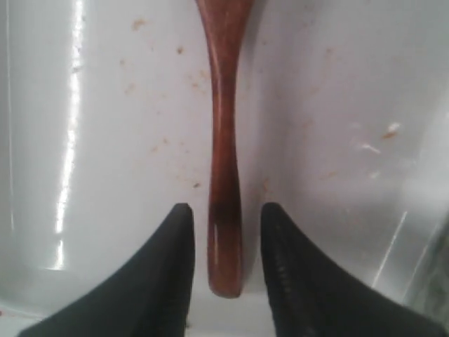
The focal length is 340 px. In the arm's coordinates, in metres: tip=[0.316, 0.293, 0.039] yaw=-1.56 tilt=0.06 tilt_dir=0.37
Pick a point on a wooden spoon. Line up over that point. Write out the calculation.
Wooden spoon: pixel (225, 17)
Going straight down, the gripper lands at: (222, 243)
Error right in the image ≈ -0.001 m
Error up in the image ≈ 0.074 m
Image right, in the arm's axes = (cos(yaw), sin(yaw)) = (cos(-1.56), sin(-1.56)) = (0.011, -1.000)
Image up, in the arm's axes = (-sin(yaw), cos(yaw)) = (1.000, 0.011)
Move = error right × image right + error up × image up = -0.001 × (0.011, -1.000) + 0.074 × (1.000, 0.011) = (0.074, 0.002) m
Target = tip + move = (0.316, 0.293) + (0.074, 0.002) = (0.390, 0.295) m
Length of the move = √(0.074² + 0.002²) = 0.074 m
Lined up already (within 0.02 m)? 0.074 ≥ 0.02, so no
